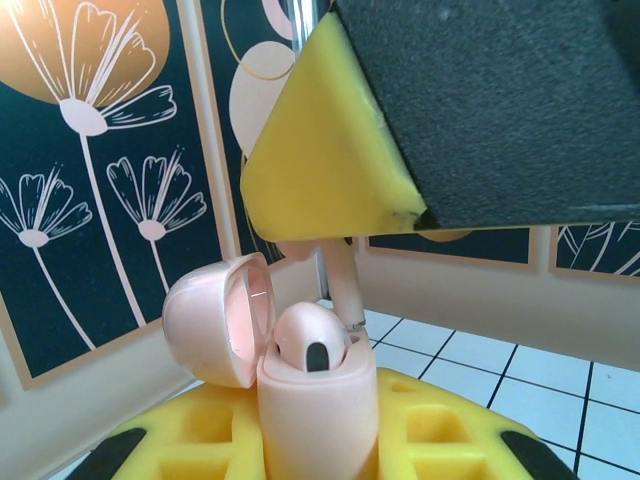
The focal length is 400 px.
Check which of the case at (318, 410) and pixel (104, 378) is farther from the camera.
pixel (104, 378)
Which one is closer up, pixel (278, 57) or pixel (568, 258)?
pixel (568, 258)
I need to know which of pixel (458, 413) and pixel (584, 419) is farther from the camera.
pixel (584, 419)
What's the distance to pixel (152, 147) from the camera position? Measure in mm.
571
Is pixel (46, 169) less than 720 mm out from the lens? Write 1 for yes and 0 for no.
1
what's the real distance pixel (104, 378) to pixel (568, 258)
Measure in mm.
717
